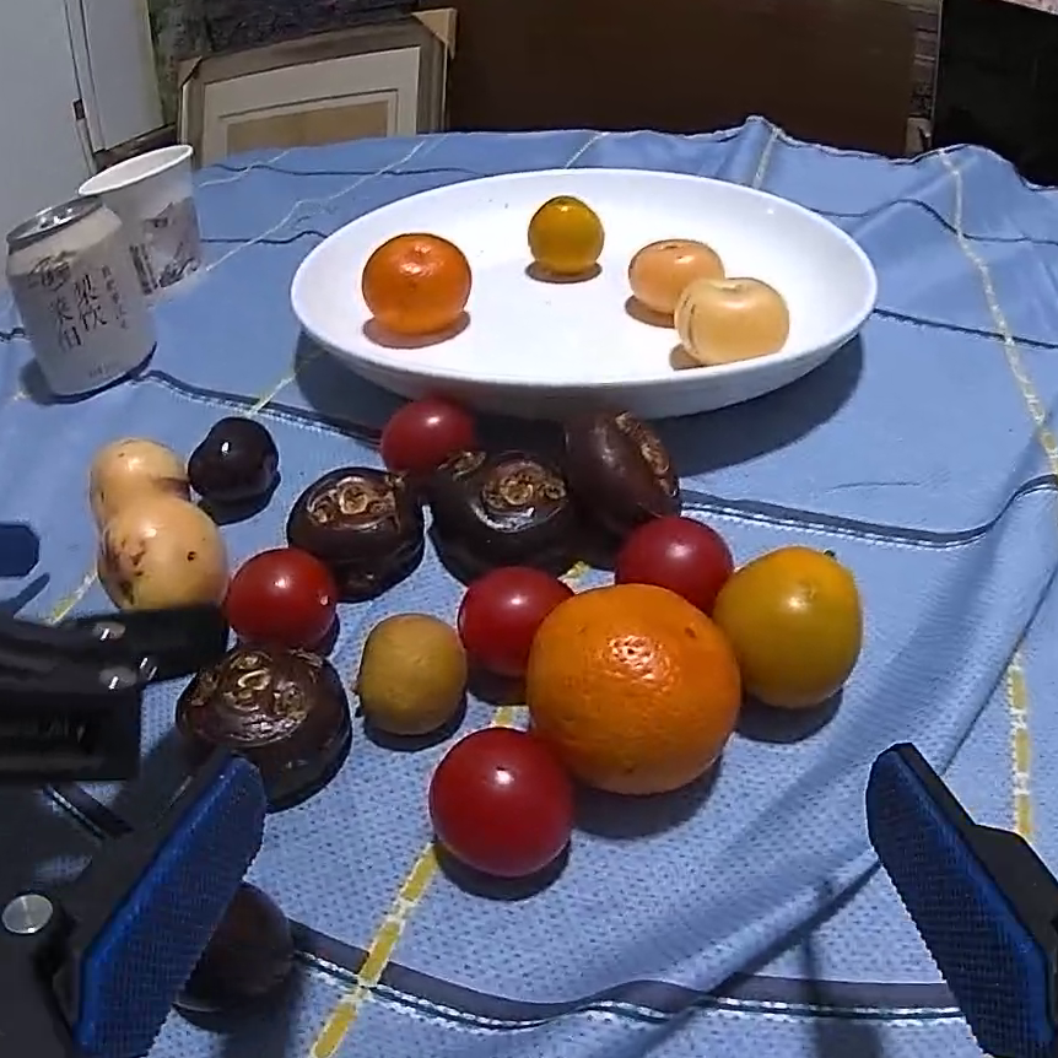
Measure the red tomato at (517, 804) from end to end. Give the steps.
True span ≈ 2.9 cm
Edge pixels: (428, 804), (575, 804)
Apparent span = 575 − 428 = 147 px
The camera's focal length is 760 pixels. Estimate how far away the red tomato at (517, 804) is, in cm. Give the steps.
Depth = focal length × true span ÷ apparent span = 760 × 2.9 ÷ 147 = 15.0 cm
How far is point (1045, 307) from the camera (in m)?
0.35
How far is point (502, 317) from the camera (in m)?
0.32
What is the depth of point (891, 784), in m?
0.10
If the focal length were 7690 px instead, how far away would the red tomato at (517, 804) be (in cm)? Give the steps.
Depth = focal length × true span ÷ apparent span = 7690 × 2.9 ÷ 147 = 151.7 cm
